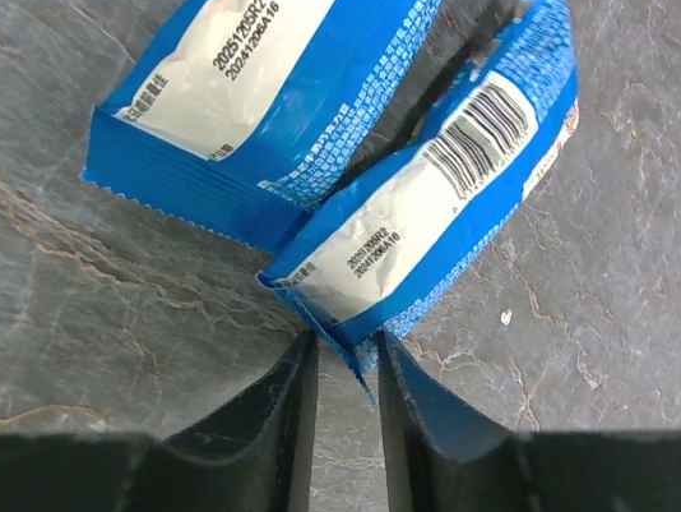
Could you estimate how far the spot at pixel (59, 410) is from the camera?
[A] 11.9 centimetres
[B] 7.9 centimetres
A
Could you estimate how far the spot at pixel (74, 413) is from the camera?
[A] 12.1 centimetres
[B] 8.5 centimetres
A
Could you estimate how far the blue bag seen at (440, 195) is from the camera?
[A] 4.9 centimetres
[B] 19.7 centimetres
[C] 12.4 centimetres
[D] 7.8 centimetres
C
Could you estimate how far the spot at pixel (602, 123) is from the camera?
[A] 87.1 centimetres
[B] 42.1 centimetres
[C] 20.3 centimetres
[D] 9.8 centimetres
C
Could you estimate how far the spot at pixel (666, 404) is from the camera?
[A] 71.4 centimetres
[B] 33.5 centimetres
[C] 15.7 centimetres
B
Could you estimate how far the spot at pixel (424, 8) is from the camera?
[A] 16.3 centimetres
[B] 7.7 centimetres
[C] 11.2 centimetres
C
